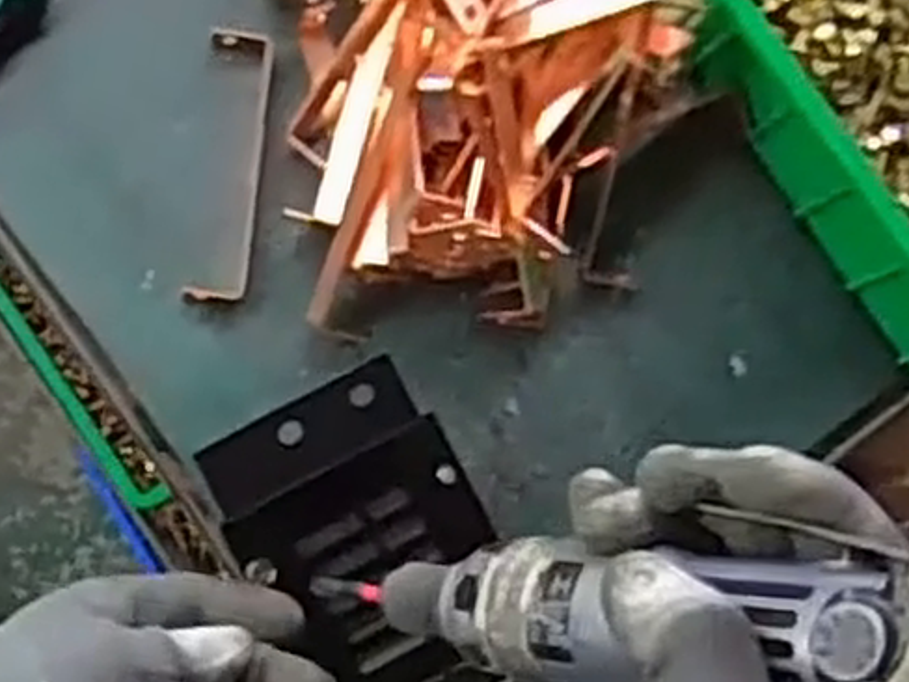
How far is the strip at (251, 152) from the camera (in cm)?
69.3
